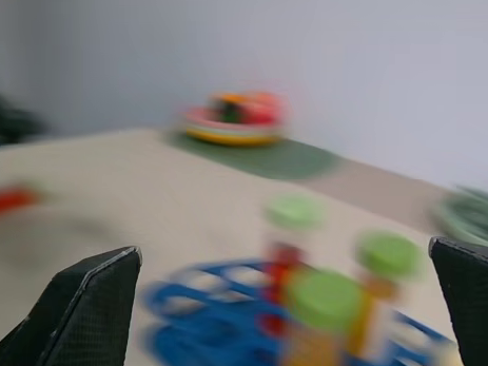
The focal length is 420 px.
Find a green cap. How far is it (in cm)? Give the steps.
Position in the image: (325, 299)
Edges: (287, 294), (360, 305)
Size in the image = √((360 − 287)² + (305 − 294)²) = 74 px
Physical size ≈ 3.3 cm
Distance = focal length × physical size / size in the image = 420 × 3.3 / 74 = 18.7 cm
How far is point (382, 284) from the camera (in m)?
0.23
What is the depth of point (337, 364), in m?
0.20
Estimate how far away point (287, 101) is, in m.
0.86
